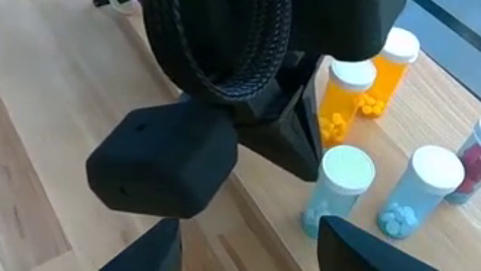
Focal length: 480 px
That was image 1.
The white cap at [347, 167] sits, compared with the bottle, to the left in the photo.
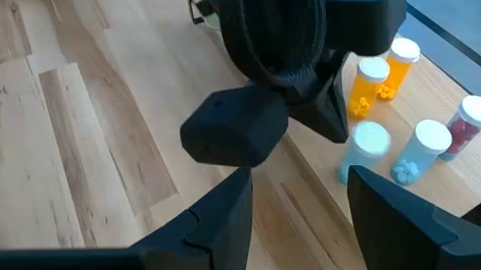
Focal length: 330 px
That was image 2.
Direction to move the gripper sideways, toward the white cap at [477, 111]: right.
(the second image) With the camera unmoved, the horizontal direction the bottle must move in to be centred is left.
